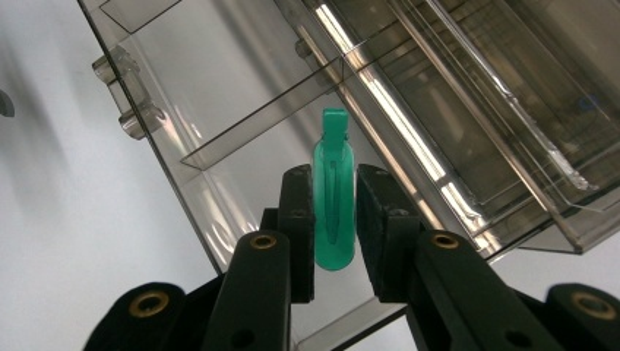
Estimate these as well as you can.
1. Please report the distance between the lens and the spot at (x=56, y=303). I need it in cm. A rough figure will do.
19 centimeters
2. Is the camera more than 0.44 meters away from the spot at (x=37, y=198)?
no
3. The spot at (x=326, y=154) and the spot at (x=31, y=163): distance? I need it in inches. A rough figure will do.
9 inches
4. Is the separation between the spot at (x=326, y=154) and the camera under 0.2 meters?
yes
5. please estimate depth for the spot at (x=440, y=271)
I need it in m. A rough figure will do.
0.06 meters
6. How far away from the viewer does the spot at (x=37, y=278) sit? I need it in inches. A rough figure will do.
8 inches
